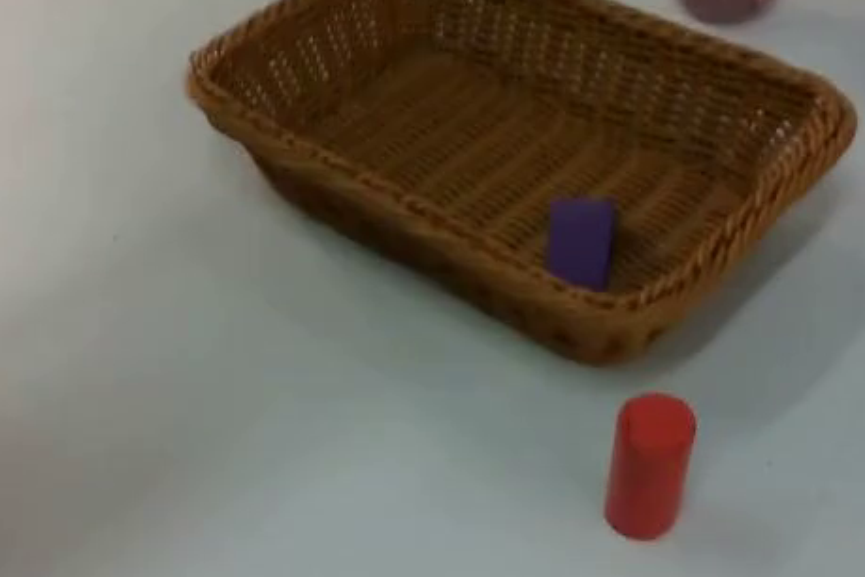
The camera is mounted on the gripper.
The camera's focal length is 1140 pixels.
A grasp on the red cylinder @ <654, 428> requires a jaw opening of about 2.7 cm.
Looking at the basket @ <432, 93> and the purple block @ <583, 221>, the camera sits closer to the purple block.
